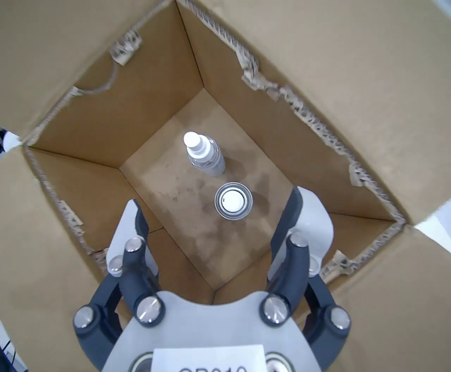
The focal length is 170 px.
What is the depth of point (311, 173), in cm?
18.6
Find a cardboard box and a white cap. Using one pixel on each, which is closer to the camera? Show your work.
Cardboard box: pixel (331, 100), depth ≈ 12.5 cm
White cap: pixel (198, 145), depth ≈ 17.2 cm
Depths: 12.5 < 17.2
Answer: cardboard box
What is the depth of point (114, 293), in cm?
8.0
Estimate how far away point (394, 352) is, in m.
0.094
